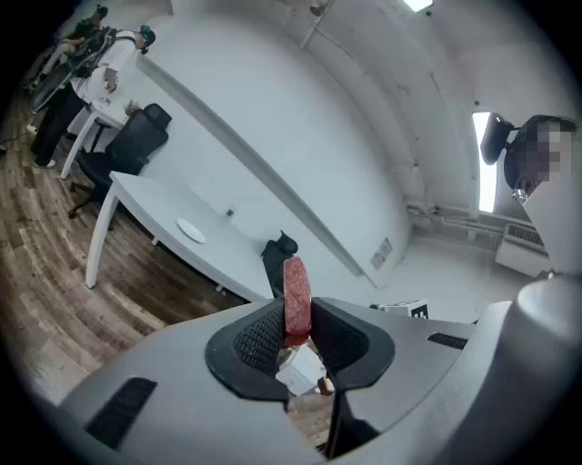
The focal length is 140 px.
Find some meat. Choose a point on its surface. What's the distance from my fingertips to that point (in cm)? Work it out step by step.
Where the fingertips would meet: at (303, 295), depth ~ 11.0 cm
Meat: at (296, 298), depth ~ 10.1 cm
Ahead = object depth - fingertip depth = 10.1 - 11.0 = -0.9 cm
Right of the fingertips ~ -0.6 cm
Down from the fingertips ~ -0.2 cm
Total distance = sqrt(ahead**2 + right**2 + down**2) = sqrt((-0.9)**2 + (-0.6)**2 + (-0.2)**2) = 1.1 cm
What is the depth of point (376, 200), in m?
1.904
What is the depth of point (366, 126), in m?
1.568
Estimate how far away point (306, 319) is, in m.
0.096
